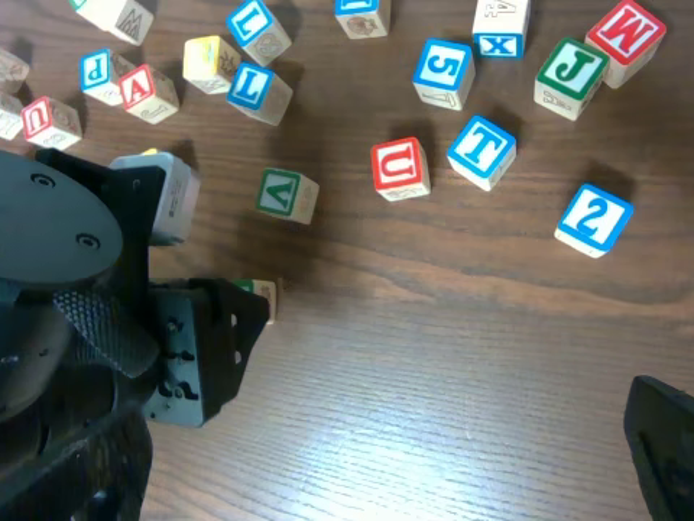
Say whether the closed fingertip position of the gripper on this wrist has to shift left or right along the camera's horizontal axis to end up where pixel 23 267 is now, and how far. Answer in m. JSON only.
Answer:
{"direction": "left", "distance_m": 0.085}

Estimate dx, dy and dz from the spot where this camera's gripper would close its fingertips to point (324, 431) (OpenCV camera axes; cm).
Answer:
(-1.9, 8.2, 22.6)

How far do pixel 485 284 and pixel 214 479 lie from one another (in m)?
0.240

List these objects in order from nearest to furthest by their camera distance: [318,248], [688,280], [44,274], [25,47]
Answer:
[44,274] → [688,280] → [318,248] → [25,47]

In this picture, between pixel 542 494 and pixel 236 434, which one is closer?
pixel 542 494

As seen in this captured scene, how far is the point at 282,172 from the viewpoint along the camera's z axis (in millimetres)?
316

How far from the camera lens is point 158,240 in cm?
22.8

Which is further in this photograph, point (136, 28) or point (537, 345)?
point (136, 28)

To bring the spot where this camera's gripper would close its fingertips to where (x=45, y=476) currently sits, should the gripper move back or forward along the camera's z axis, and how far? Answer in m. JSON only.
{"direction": "back", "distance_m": 0.024}

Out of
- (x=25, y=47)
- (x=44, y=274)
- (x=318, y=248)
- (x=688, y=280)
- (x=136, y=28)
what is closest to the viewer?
(x=44, y=274)

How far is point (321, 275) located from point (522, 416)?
0.159 m

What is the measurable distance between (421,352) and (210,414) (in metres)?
0.138

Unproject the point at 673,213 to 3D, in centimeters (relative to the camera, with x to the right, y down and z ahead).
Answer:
(18.9, -2.7, 25.9)

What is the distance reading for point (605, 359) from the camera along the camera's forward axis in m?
0.264

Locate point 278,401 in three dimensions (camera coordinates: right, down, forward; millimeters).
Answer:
(-48, 100, 335)

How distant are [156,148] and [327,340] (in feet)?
0.714

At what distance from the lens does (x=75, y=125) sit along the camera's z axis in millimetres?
422

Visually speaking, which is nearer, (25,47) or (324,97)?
(324,97)

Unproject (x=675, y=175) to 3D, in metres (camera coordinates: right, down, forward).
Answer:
(0.191, -0.049, 0.260)

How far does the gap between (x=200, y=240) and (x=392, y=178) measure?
168 mm

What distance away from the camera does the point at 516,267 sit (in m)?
0.287

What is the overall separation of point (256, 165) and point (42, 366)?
0.241m

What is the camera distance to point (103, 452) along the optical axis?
83 mm

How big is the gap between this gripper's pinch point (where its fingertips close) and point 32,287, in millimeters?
91

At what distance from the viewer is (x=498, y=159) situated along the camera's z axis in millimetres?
267

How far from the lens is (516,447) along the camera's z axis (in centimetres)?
27.7

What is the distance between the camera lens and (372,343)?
31.5 cm
